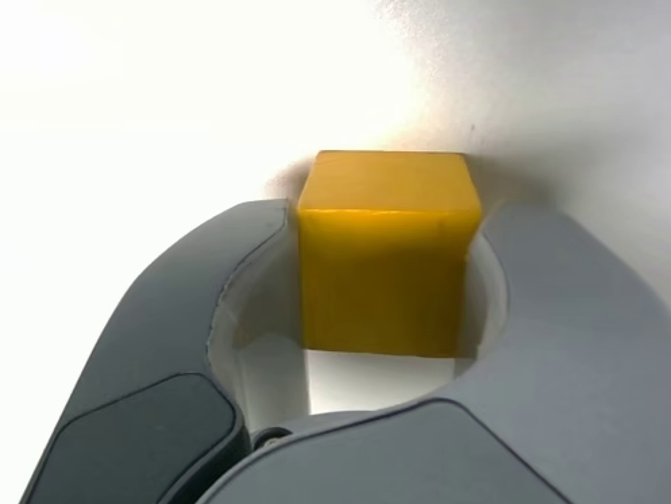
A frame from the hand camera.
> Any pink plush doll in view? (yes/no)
No
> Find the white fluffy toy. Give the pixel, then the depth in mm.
Not in this picture
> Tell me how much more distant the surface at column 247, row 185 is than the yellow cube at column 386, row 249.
About 44 millimeters
